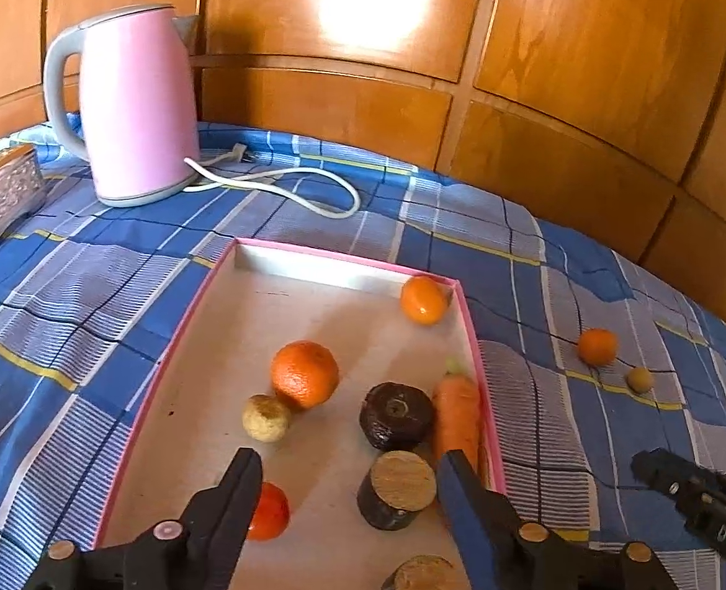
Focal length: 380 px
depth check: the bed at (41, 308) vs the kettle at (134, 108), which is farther kettle
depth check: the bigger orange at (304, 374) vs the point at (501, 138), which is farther point at (501, 138)
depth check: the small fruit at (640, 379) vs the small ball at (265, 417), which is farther small fruit
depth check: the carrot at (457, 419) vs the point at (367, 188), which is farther point at (367, 188)
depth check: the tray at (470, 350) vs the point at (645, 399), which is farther point at (645, 399)
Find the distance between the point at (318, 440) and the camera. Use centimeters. 20.4
